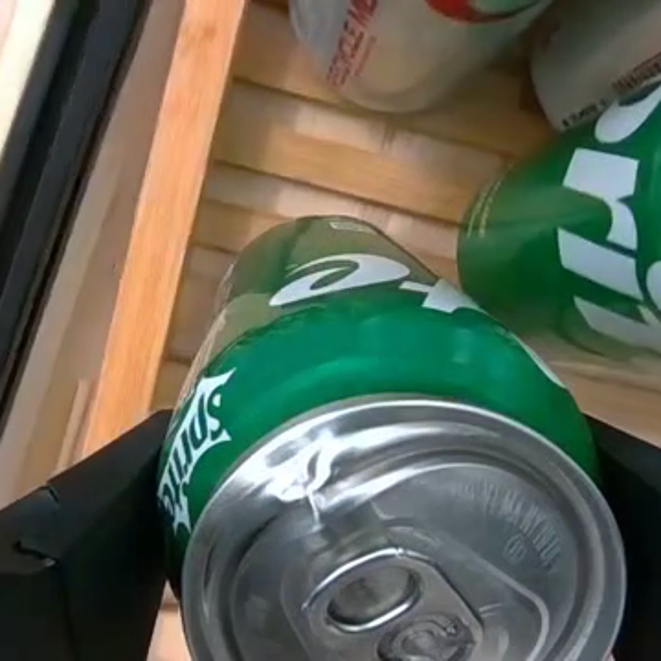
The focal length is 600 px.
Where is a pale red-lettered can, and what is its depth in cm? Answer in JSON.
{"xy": [412, 44], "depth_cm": 14.2}
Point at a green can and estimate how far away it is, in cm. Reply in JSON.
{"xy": [393, 496], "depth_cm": 6.6}
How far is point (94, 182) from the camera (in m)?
0.175
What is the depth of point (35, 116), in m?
0.168
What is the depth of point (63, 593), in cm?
6.2
